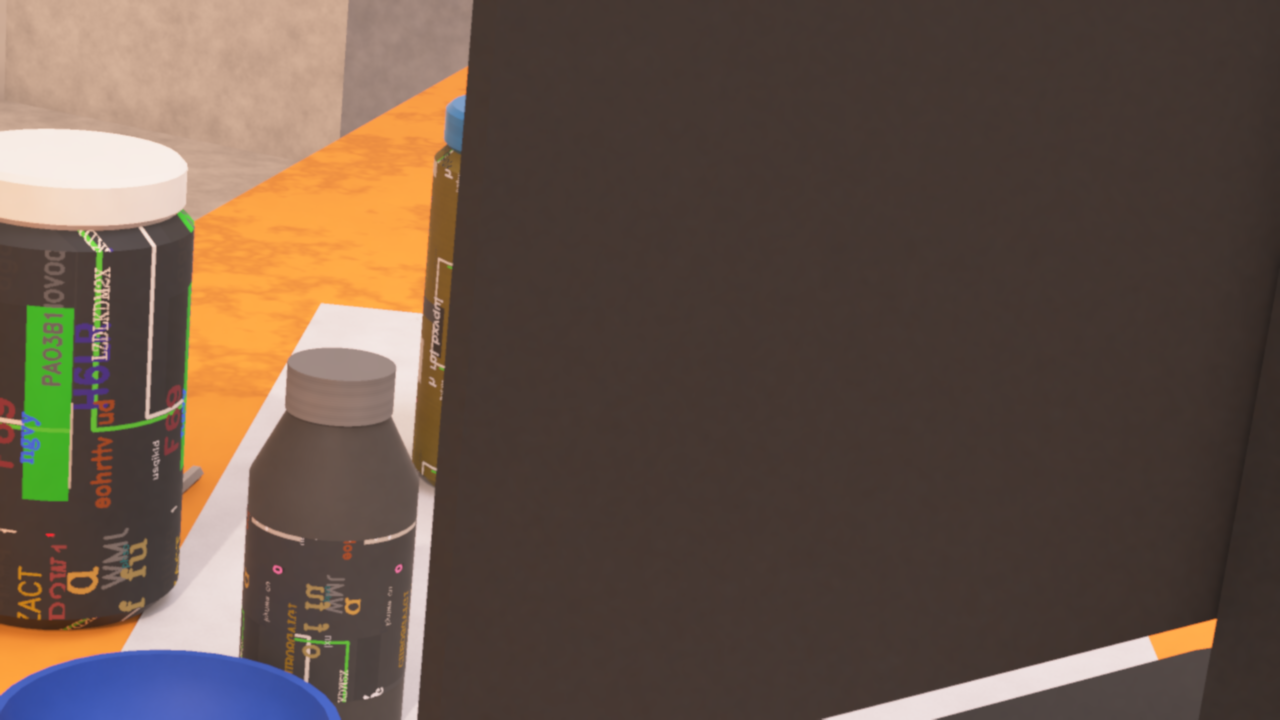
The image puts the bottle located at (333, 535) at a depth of 67 cm.
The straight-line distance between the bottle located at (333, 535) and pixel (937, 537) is 18 cm.
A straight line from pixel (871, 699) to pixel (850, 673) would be 1 cm long.
